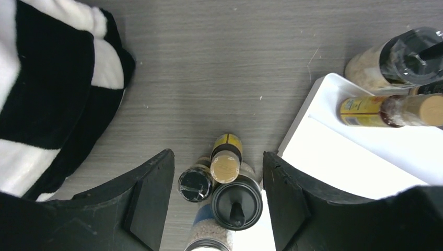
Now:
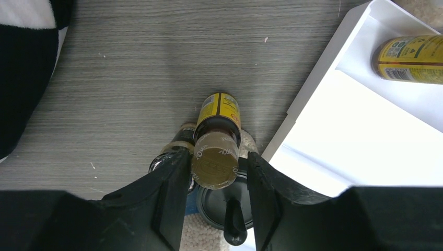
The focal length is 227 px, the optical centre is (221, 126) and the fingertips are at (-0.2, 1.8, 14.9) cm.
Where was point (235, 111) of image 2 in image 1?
[239, 144]
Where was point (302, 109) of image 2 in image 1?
[287, 144]
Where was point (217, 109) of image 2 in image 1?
[226, 140]
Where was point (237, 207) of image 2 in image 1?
[239, 208]
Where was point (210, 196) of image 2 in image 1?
[220, 200]
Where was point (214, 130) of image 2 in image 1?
[224, 150]
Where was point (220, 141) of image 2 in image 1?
[227, 154]
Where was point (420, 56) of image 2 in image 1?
[360, 109]
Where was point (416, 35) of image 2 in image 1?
[361, 96]
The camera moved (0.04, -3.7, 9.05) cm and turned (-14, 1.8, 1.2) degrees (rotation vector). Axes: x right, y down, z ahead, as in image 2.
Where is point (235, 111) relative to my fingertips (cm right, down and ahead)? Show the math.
Match in image 1: (239, 144)
Lens distortion: small
Without the rotation = (239, 144) rotated by (14, -1.8, -1.2) degrees = (232, 88)
Parallax in y = 88 − 111 = -23 px
Pixels from centre = 88 − 126 = -38 px
Depth = (focal length × move down − pixels from centre × move ahead) / parallax = (227 × (-3.7) − (-38) × 9.05) / (-23) = (-839.9 − (-343.9)) / (-23) = -496 / (-23) = 21.6 cm
Right of the camera = (x − centre x) × depth / focal length = (235 − 221) × 21.6 / 227 = 1.3 cm
Down from the camera = (y − centre y) × depth / focal length = (111 − 126) × 21.6 / 227 = -1.4 cm
Offset = (right, down, depth) − fingertips = (1.3, -1.4, 21.6) − (-0.2, 1.8, 14.9) = (1.5, -3.2, 6.7) cm
Between the fingers? no
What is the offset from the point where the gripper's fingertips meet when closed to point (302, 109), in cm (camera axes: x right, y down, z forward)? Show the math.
Match in image 1: (287, 144)
Lens distortion: small
Without the rotation = (287, 144) rotated by (14, -1.8, -1.2) degrees = (280, 87)
Parallax in x = 280 − 302 = -22 px
Pixels from centre = 280 − 221 = 59 px
Depth = (focal length × move right − pixels from centre × move ahead) / parallax = (227 × 0.04 − 59 × 9.05) / (-22) = (9.08 − 533.95) / (-22) = -524.87 / (-22) = 23.9 cm
Right of the camera = (x − centre x) × depth / focal length = (302 − 221) × 23.9 / 227 = 8.5 cm
Down from the camera = (y − centre y) × depth / focal length = (109 − 126) × 23.9 / 227 = -1.8 cm
Offset = (right, down, depth) − fingertips = (8.5, -1.8, 23.9) − (-0.2, 1.8, 14.9) = (8.7, -3.6, 9.0) cm
Between the fingers? no
